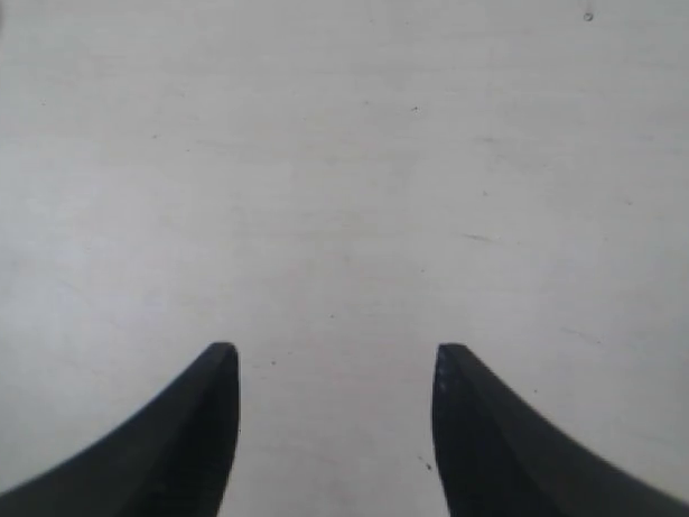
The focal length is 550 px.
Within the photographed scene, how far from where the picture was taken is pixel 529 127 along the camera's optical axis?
0.234 m

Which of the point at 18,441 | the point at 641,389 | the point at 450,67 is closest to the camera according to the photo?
the point at 641,389

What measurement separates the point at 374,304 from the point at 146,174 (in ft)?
0.418

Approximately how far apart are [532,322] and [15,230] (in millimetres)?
249

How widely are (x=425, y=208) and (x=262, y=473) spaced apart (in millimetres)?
135

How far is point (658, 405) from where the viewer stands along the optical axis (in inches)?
8.56

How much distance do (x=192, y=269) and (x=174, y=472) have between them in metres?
0.188

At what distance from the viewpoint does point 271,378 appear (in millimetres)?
247

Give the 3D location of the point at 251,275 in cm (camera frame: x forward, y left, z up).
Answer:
(25.2, 4.2, -0.8)

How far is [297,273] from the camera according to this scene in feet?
0.814

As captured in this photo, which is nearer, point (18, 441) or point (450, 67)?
point (450, 67)

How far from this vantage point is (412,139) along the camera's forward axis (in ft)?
0.798

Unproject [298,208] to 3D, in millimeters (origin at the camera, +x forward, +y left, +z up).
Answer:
(250, 21, 23)

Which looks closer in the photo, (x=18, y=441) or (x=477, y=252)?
(x=477, y=252)

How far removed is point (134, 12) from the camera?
0.275 metres

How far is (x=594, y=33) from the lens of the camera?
0.763 ft

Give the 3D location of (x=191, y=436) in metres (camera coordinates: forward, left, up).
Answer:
(0.086, 0.023, -0.027)

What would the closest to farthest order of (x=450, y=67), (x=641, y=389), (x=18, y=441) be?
(x=641, y=389) → (x=450, y=67) → (x=18, y=441)

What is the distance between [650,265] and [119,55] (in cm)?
26.2

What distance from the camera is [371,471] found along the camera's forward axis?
23.6 cm

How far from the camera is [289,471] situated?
0.243 m

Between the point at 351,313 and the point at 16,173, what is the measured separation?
0.610ft

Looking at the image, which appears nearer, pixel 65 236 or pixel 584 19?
pixel 584 19
